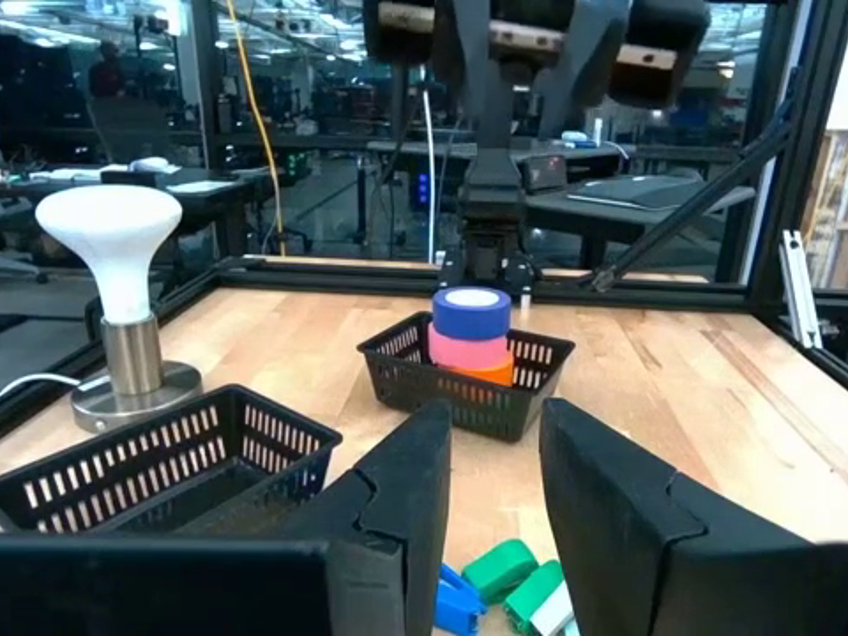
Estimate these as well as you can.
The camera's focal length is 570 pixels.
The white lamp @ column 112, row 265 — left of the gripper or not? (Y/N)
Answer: Y.
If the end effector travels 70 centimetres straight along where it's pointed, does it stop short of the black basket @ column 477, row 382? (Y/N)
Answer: N.
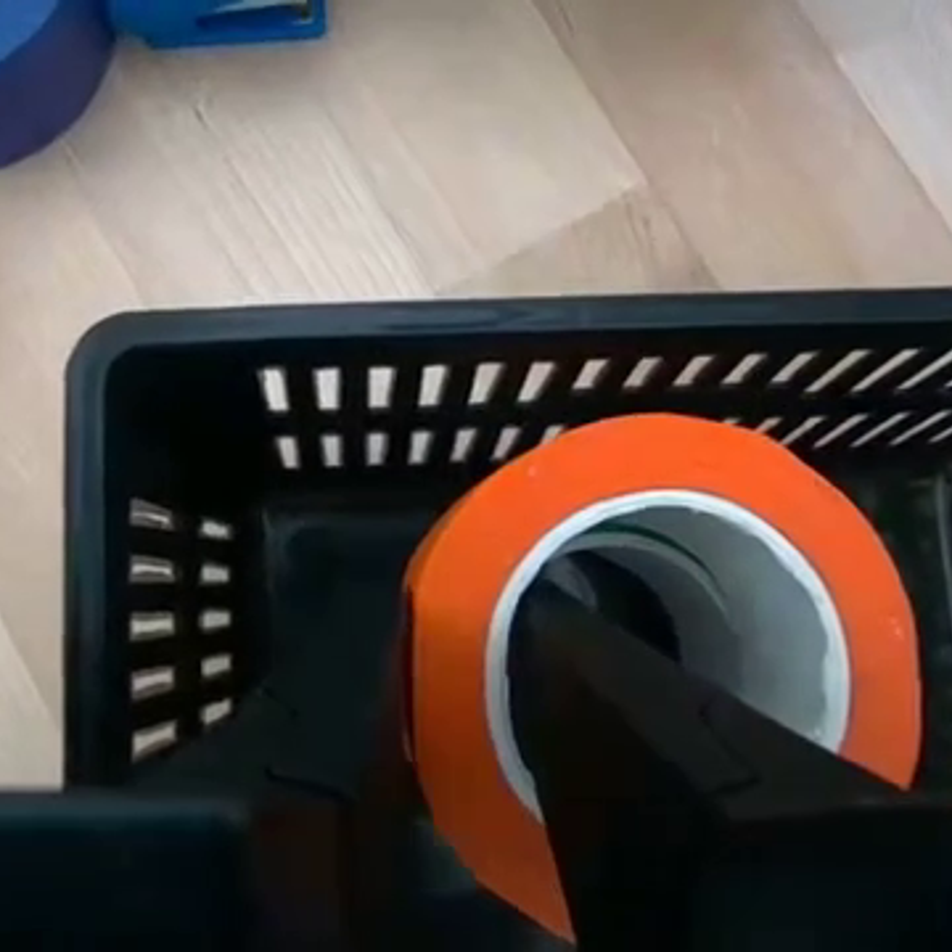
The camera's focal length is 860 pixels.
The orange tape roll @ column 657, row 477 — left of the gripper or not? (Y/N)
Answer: N.
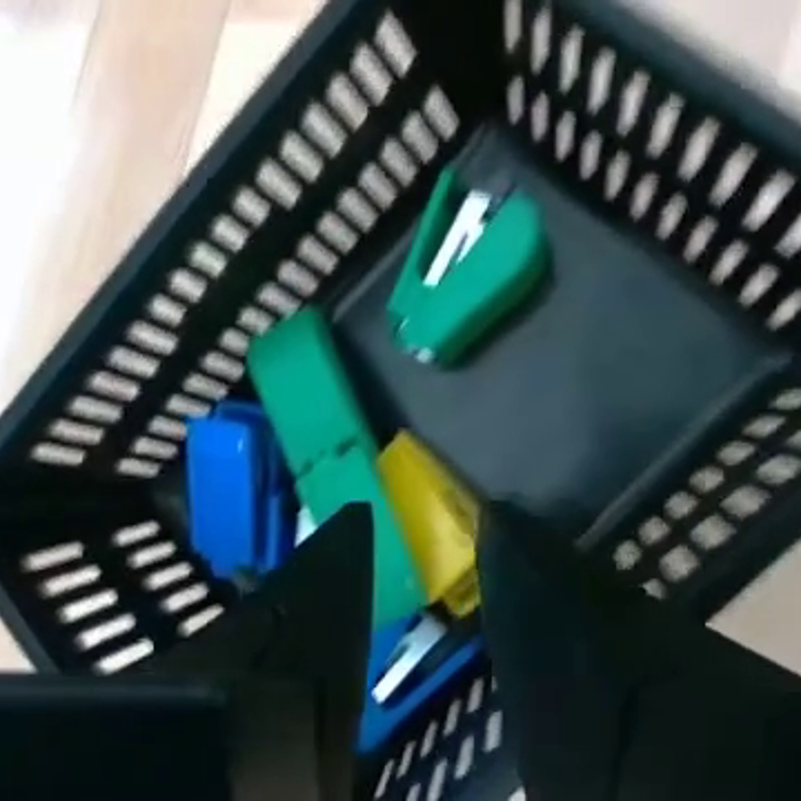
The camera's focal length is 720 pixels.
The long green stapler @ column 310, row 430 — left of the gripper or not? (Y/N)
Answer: Y.
